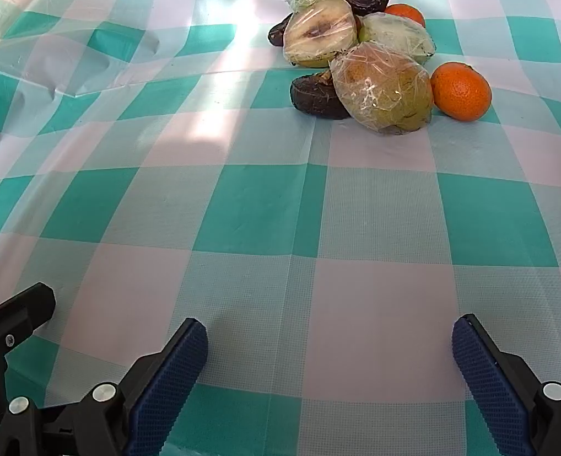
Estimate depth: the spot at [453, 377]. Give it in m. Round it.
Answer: 0.10 metres.
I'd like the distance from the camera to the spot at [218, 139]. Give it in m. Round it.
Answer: 0.20 metres.
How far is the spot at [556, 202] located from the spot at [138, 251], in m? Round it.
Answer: 0.22 metres.
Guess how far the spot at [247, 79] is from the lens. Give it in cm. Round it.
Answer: 24 centimetres.
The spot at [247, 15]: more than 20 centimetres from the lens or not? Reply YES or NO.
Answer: YES.
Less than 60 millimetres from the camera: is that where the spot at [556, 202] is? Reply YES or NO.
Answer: NO.
